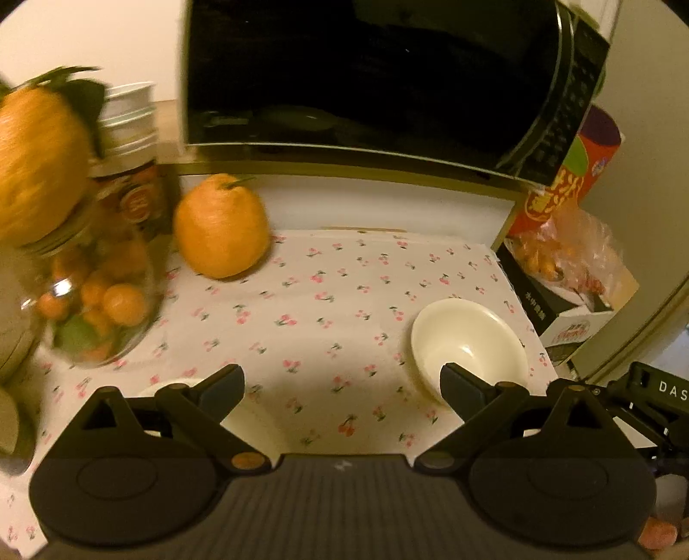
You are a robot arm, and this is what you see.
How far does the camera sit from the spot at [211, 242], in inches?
10.2 in
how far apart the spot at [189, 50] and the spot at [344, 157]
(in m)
0.213 m
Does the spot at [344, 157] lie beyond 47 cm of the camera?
No
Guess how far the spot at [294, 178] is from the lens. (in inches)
13.7 in
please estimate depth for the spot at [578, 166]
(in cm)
37.4 cm
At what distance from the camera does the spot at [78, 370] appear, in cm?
20.3 cm
